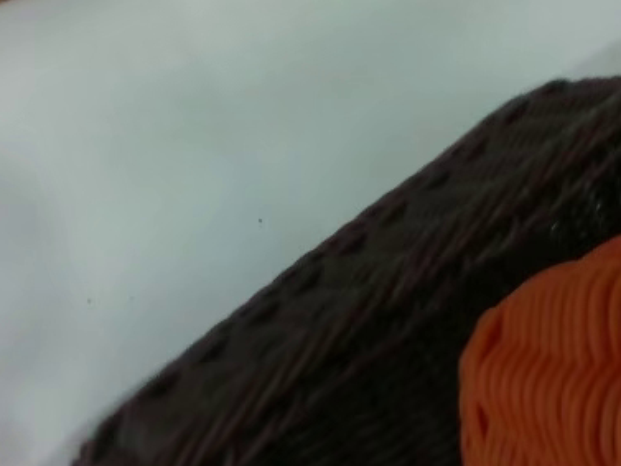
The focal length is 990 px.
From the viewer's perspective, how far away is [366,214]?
0.346m

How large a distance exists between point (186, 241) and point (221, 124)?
4.0 cm

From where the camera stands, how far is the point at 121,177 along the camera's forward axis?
1.032 feet

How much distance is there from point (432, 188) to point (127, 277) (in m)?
0.106

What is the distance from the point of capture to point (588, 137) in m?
0.296

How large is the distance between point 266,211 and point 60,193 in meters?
0.069

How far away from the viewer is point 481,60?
377mm

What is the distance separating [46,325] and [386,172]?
12.8cm

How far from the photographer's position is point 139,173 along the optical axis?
1.040 ft

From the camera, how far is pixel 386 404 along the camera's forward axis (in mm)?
343

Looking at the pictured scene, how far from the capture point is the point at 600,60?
1.324 ft

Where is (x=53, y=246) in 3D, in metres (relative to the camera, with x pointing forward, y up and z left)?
(0.306, -0.004, 0.077)

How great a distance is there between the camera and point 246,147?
334 mm

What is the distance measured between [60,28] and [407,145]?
130mm

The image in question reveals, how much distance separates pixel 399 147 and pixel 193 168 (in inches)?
3.12

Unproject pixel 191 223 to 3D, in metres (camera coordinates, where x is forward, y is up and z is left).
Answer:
(0.327, 0.003, 0.038)

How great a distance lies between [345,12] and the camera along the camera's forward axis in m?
0.347

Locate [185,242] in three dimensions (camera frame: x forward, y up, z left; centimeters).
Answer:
(32.6, -0.3, 4.0)
